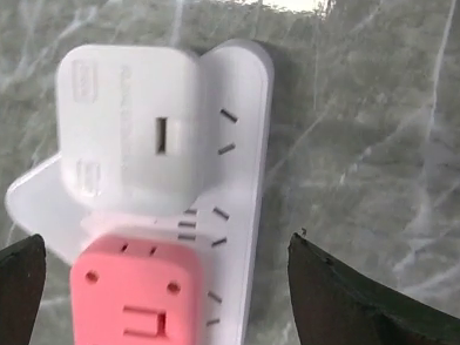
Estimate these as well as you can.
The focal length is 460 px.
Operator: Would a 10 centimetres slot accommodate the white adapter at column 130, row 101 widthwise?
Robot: yes
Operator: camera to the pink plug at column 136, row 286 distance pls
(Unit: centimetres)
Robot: Roughly 20 centimetres from the viewpoint.
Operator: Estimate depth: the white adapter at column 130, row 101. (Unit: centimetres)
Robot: Around 17 centimetres.
